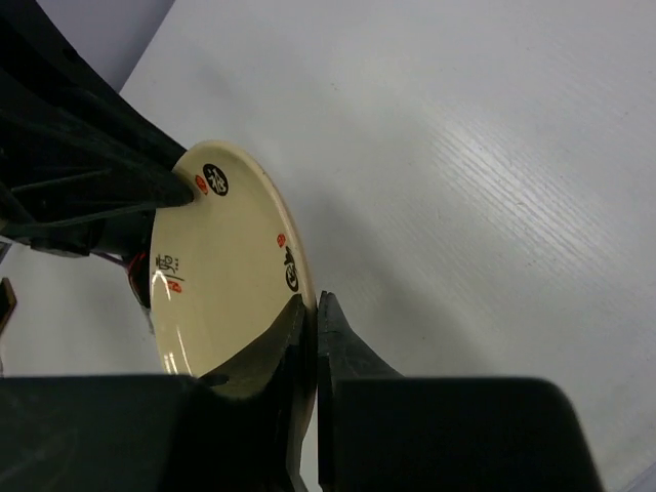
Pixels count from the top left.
Query: How far is it from pixel <5, 280> over to pixel <240, 362>?
1. 182.0 centimetres
2. 358.2 centimetres
3. 704.9 centimetres
4. 92.5 centimetres
Result: 4.
Query: Checking: how far is pixel <510, 473> from pixel <365, 157>?
1. 33.0 centimetres
2. 6.2 centimetres
3. 10.8 centimetres
4. 18.9 centimetres
Result: 1.
Query: What's the length of the vector from pixel <192, 314> to pixel <247, 55>?
1. 18.9 centimetres
2. 34.6 centimetres
Result: 2.
Query: For this image, is the camera closer to pixel <365, 157> or not, when compared with pixel <240, 362>?
1. Yes
2. No
Result: 2.
